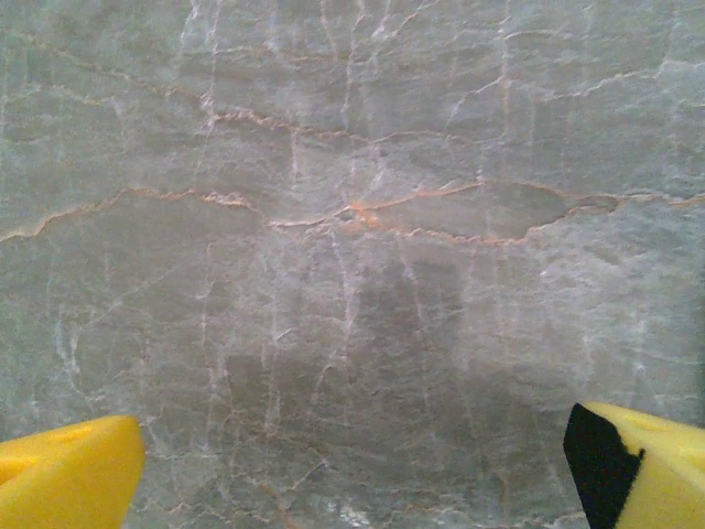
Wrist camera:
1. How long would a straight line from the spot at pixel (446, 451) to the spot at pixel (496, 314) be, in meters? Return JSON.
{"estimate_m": 0.040}
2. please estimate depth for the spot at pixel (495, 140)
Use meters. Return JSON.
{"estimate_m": 0.124}
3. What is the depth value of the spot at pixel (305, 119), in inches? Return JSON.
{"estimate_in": 5.2}
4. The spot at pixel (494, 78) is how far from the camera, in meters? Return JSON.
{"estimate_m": 0.125}
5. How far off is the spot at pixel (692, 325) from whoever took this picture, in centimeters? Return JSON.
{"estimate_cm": 11.3}
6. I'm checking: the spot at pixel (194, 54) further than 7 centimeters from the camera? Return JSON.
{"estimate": true}
